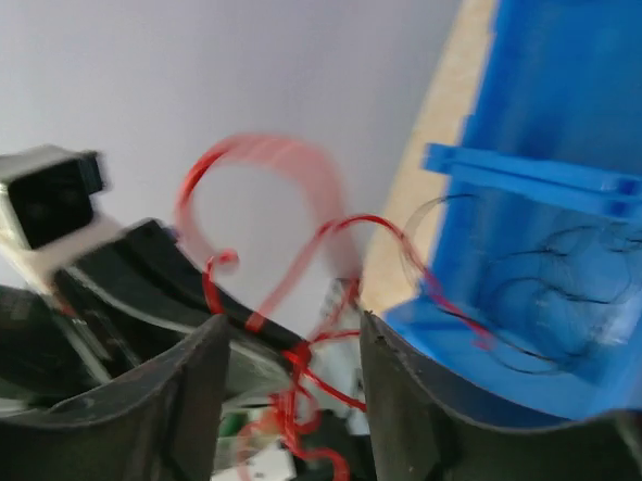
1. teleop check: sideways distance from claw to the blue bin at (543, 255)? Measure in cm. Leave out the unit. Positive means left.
-20.6
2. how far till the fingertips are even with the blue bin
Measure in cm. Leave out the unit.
15.5
